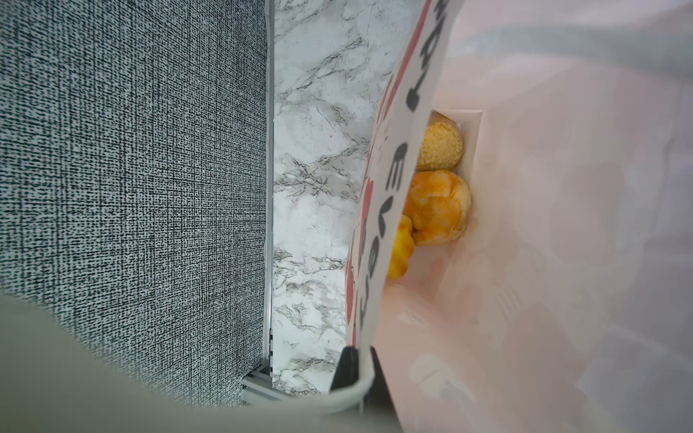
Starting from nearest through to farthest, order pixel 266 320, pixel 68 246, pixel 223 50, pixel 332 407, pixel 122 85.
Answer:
pixel 332 407 < pixel 68 246 < pixel 122 85 < pixel 223 50 < pixel 266 320

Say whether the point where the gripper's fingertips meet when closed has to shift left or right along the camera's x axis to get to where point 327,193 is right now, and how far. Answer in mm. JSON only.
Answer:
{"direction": "left", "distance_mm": 40}

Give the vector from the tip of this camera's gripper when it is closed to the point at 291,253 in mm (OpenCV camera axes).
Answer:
(-102, 0, 303)

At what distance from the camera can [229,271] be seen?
41.8 cm

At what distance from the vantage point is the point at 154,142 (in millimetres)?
309

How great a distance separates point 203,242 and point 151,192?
0.097 metres

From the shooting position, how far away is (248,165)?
1.454ft

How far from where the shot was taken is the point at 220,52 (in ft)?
1.255

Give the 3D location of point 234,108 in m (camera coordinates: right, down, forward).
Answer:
(-0.203, -0.181, 0.412)

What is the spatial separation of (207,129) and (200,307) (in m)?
0.257

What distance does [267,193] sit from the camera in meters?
0.462

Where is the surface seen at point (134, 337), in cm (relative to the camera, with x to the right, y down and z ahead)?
(-27.3, 13.5, 30.0)

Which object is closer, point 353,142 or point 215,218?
point 353,142

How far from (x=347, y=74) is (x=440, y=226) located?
26.3 cm

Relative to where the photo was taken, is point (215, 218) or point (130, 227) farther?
point (215, 218)

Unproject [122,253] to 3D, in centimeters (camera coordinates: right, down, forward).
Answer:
(-27.4, 3.5, 28.6)

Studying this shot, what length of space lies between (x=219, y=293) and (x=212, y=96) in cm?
29.6

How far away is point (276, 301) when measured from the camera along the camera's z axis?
413mm

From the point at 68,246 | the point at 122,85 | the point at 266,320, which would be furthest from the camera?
the point at 266,320

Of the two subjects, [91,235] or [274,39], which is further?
[274,39]

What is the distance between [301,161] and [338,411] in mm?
357

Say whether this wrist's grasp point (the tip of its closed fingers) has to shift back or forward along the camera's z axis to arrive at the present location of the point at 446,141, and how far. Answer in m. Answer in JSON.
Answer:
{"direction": "forward", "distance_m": 0.120}

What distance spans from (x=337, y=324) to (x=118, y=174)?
0.330 meters

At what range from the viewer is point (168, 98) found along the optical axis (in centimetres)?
32.0

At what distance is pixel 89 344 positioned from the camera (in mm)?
263

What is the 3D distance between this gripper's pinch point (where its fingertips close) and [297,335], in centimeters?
34.2

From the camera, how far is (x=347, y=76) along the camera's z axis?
0.351 m
